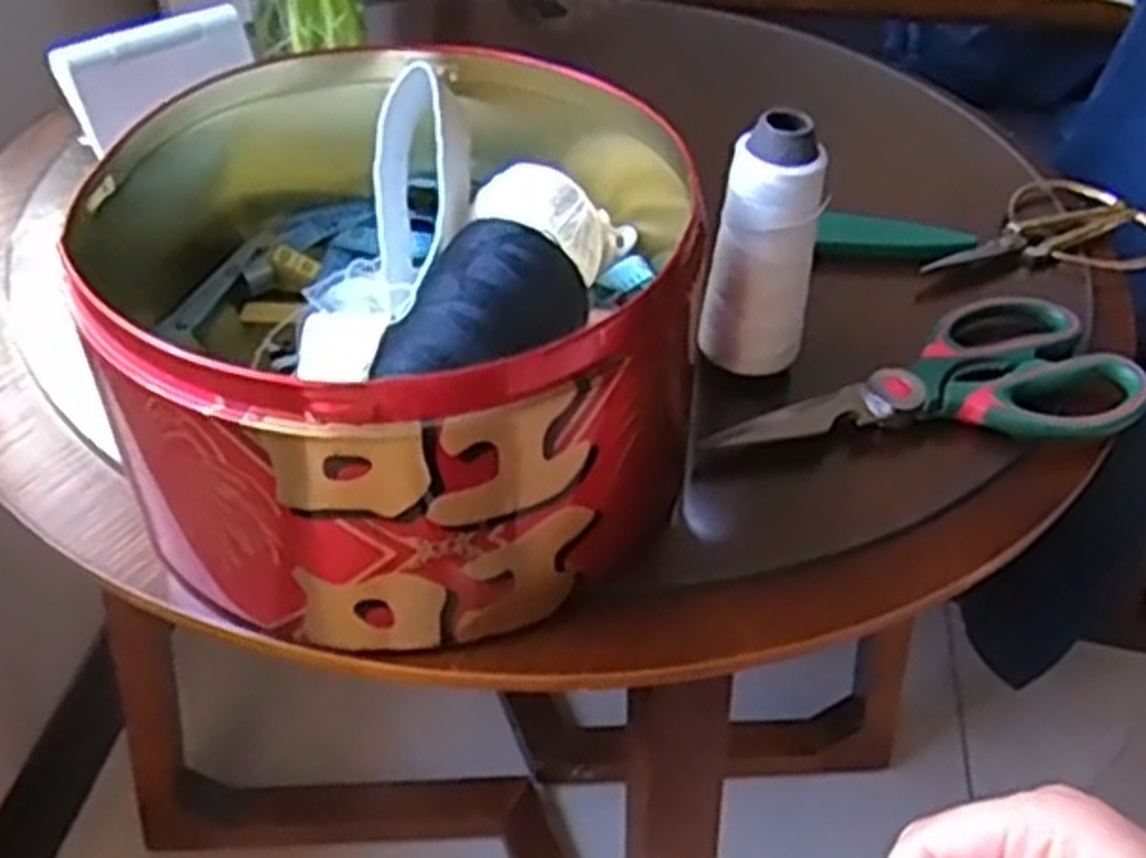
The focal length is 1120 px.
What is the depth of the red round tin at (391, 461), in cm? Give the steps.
Endpoints: (59, 257), (706, 257)
Actual span ~ 23.6 cm
Span in pixels = 706 - 59 = 647 px
Distance = focal length * actual span / span in pixels = 1120 * 23.6 / 647 = 40.9 cm
